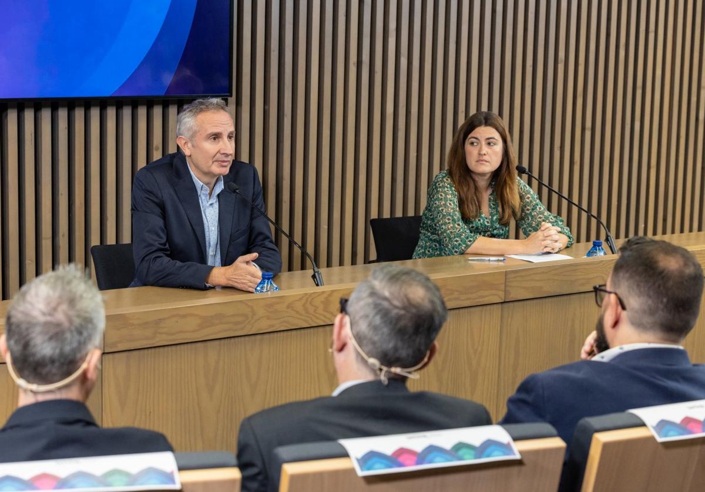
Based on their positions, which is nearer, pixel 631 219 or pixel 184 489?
pixel 184 489

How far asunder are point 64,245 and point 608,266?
255cm

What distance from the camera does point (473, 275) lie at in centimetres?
325

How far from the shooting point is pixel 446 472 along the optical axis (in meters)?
1.58

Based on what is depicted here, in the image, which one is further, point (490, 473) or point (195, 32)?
point (195, 32)

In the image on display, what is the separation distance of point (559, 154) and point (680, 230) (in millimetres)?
1396

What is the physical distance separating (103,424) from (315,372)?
666 millimetres

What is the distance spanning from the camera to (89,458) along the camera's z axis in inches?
56.9

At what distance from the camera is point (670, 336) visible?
7.02 feet

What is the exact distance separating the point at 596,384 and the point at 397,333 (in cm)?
53

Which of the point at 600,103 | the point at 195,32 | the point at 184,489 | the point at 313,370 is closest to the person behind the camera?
the point at 184,489

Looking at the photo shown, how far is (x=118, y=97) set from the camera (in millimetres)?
4508

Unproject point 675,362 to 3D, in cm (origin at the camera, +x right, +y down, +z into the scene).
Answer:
(72, 26, 211)

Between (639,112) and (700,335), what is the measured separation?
3.01 m

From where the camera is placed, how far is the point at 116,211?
4.69 metres

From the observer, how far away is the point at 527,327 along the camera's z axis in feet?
11.2

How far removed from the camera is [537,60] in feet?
19.7

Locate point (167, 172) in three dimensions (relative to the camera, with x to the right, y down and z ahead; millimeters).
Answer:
(-707, -282, 3600)

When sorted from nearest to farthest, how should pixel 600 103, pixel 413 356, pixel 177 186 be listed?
pixel 413 356, pixel 177 186, pixel 600 103

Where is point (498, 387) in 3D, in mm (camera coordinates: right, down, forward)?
(519, 505, 3348)

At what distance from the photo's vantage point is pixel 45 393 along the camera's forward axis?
161 centimetres

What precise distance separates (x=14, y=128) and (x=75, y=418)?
3046 mm

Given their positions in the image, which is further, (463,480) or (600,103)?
(600,103)
